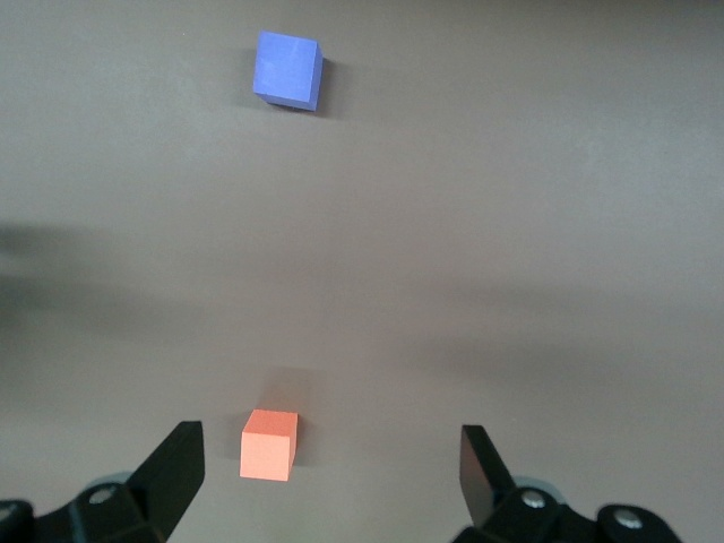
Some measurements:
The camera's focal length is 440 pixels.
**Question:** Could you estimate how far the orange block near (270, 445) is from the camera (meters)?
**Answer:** about 0.539 meters

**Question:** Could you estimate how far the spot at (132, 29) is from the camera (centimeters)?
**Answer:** about 49.2 centimeters

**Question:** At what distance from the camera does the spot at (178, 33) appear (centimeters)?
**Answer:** about 49.3 centimeters

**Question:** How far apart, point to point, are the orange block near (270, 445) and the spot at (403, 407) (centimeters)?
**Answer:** about 17.9 centimeters

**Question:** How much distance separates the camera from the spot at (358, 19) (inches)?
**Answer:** about 19.3 inches

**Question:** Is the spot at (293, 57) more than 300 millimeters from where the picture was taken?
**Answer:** yes

